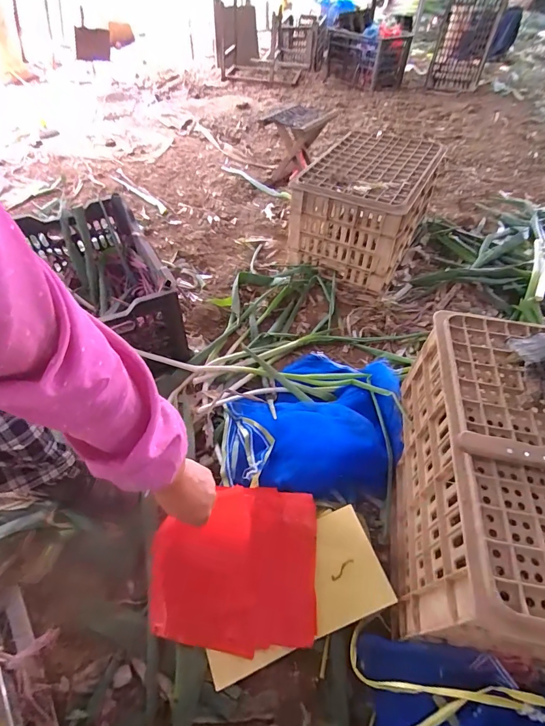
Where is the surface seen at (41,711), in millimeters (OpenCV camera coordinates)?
(-298, 449, 480)

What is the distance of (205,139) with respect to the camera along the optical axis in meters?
1.96

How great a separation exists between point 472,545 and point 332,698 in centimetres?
34.7

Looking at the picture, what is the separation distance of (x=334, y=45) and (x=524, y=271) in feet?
5.92

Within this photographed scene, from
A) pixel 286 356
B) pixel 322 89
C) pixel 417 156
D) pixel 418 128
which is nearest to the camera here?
pixel 286 356

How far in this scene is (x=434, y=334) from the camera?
687 millimetres

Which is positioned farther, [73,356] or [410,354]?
[410,354]

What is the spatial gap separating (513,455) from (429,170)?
904 mm

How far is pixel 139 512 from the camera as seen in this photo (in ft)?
2.39

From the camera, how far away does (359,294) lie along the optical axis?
114.8 centimetres

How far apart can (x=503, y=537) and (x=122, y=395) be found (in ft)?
1.49

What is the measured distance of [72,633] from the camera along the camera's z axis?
24.39 inches

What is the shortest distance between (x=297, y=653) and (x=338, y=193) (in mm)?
1002

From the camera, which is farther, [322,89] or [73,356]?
[322,89]

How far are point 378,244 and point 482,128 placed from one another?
1.38 meters

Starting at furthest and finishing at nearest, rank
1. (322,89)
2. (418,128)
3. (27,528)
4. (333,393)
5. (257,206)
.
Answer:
(322,89) → (418,128) → (257,206) → (333,393) → (27,528)

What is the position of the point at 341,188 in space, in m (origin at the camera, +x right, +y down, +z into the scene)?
(0.184, -0.466, 0.997)

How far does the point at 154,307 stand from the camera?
80.3 centimetres

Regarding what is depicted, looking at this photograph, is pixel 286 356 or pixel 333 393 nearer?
pixel 333 393

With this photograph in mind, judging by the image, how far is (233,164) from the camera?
1794 mm

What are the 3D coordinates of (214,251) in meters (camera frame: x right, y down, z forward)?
(-0.200, -0.387, 1.292)

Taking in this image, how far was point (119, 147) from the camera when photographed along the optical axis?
195.8 cm

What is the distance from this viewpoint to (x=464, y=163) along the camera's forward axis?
5.701ft
